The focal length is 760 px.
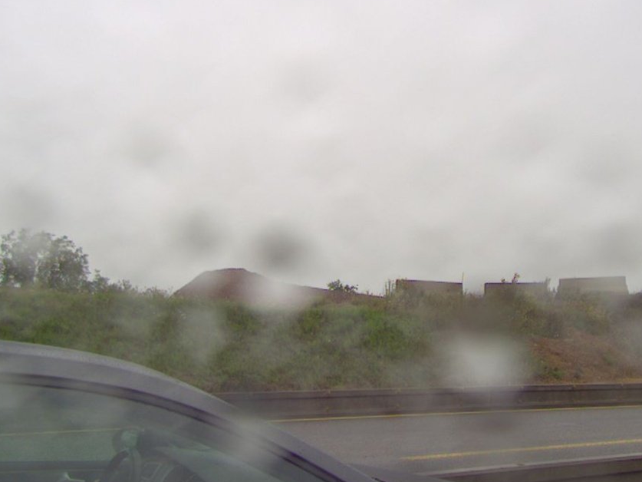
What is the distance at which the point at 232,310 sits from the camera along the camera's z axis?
2275 centimetres

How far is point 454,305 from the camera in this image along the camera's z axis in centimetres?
2744

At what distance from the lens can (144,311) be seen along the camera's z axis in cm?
2121

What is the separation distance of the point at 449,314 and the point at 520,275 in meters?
10.4

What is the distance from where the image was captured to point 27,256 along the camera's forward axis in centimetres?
6557

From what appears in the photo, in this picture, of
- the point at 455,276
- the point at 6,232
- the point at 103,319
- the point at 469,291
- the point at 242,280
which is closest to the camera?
the point at 103,319

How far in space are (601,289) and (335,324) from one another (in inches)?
662

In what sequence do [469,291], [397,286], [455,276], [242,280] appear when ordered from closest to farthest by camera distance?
1. [397,286]
2. [469,291]
3. [455,276]
4. [242,280]

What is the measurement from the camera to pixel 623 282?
121ft

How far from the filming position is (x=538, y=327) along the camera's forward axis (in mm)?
27550

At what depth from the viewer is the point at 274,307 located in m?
23.9

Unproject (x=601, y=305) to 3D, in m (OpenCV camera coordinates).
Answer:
(12.70, 2.85, 34.21)

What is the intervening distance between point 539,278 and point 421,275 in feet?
17.5

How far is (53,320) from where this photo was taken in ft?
63.5

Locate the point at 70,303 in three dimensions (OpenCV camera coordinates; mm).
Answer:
(-6811, 1642, 20343)

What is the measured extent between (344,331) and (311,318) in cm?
110

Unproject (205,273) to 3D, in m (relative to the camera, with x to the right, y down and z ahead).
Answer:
(-5.92, 1.67, 38.76)

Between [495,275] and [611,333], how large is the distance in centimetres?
499

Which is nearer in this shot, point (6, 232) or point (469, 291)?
point (469, 291)

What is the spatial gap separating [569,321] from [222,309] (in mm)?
14208

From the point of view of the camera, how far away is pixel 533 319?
91.9ft

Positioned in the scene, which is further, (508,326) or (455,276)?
(455,276)
